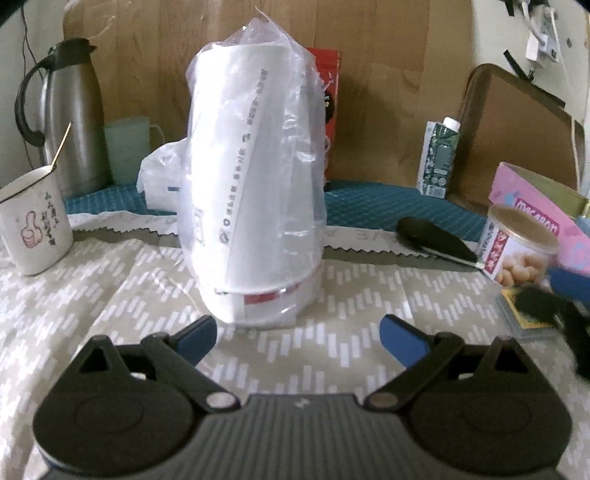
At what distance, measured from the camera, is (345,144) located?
0.42m

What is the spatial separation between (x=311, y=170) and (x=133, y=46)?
46.5cm

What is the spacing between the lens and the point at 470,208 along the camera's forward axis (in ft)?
1.17

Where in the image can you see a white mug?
(33, 225)

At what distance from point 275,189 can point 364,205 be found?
214mm

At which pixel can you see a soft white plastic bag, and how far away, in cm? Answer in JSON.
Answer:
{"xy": [162, 181], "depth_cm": 25.5}

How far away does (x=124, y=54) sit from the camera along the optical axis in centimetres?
30.7

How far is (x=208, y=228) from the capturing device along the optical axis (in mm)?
134

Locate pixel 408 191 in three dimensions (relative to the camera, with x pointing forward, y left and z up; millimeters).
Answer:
(398, -165, 96)

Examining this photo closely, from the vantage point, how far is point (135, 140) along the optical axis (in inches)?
13.45

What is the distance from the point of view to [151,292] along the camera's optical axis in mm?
174

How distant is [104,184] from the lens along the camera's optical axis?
347mm

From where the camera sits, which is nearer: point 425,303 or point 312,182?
point 312,182

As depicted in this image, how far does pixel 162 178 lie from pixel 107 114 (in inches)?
12.09

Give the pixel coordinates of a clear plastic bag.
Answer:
[254,185]

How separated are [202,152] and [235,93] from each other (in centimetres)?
3.2

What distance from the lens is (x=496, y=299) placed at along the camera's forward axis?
0.19 meters

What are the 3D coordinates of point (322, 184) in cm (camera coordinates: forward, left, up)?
(14.1, -1.1, 3.6)

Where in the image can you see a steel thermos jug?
[70, 118]

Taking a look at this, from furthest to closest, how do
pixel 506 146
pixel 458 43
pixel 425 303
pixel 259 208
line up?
pixel 506 146
pixel 458 43
pixel 425 303
pixel 259 208

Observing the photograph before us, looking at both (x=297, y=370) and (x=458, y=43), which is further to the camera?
(x=458, y=43)
